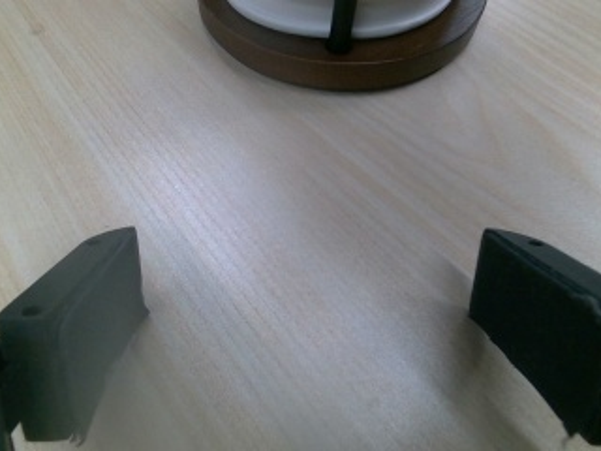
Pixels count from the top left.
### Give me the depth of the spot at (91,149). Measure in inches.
approximately 4.8 in

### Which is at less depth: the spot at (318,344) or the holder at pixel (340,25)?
the spot at (318,344)

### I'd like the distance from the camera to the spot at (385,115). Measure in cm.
approximately 13.5 cm

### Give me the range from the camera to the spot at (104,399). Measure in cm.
approximately 9.0 cm

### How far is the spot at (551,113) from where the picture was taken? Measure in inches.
approximately 5.5 in

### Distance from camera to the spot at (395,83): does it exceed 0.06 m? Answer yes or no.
yes

